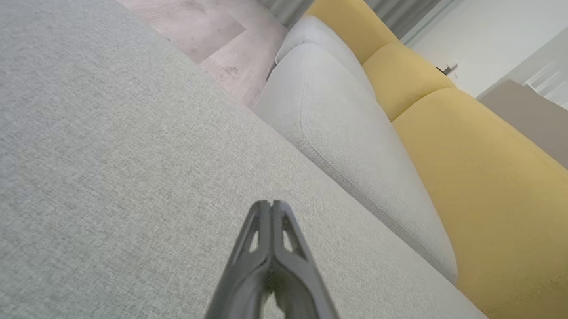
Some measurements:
Prompt: Quick one: depth of point (x=511, y=56)? No need to be exact.
Response: It's about 182 centimetres away.

Prompt: camera to point (x=193, y=229) distance pls
No need to be exact.
Response: 19 centimetres from the camera.

Prompt: Please report the distance between the lens and point (x=38, y=277). No need to be exact.
Response: It's 12 centimetres away.

Prompt: How much farther off is point (x=403, y=25) than point (x=391, y=300)? No need to be exact.
Response: Around 320 centimetres, I think.

Prompt: I want to know how far point (x=32, y=206) is from the camera. No need to be exact.
Response: I'd say 14 centimetres.

